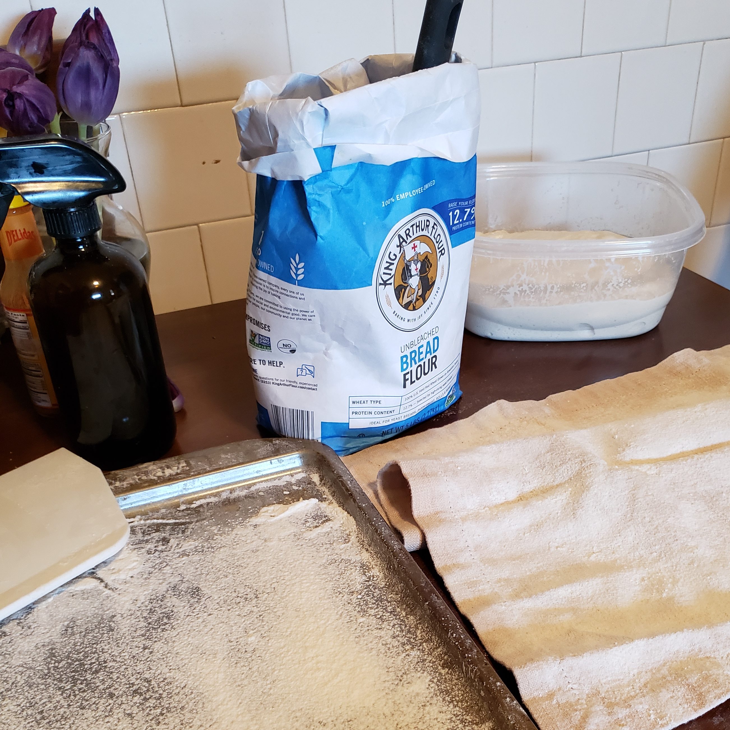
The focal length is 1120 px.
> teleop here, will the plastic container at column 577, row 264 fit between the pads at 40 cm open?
Yes.
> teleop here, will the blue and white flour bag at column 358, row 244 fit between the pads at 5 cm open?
No.
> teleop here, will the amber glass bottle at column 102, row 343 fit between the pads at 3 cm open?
No.
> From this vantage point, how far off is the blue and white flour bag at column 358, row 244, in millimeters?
Approx. 656 mm.
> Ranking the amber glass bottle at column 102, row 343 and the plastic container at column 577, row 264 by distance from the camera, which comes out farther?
The plastic container.
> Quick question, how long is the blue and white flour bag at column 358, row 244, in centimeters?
Approx. 23.8 cm.
